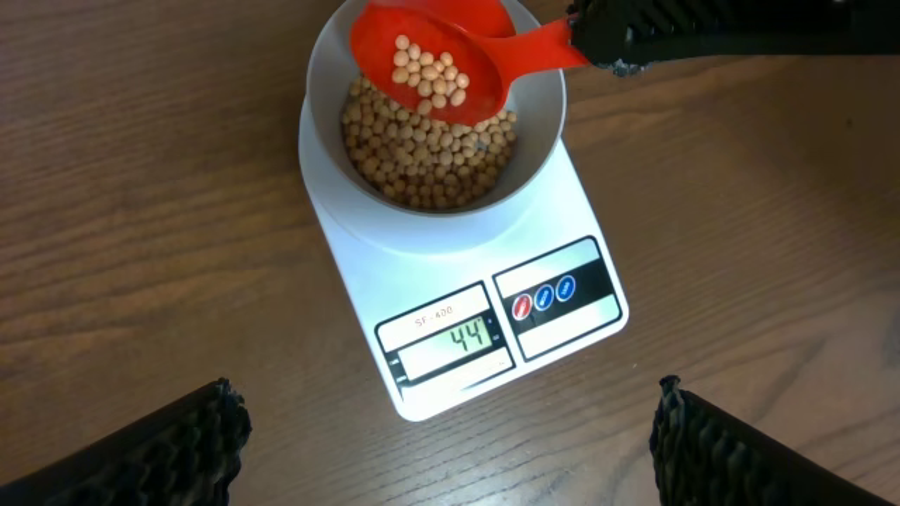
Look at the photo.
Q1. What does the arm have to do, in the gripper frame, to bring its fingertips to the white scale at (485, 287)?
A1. 1.9 cm right, 6.2 cm down, 15.9 cm forward

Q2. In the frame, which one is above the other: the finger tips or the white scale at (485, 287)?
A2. the white scale at (485, 287)

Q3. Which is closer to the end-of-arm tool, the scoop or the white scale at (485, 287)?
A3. the scoop

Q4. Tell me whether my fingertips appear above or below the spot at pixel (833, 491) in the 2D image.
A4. above

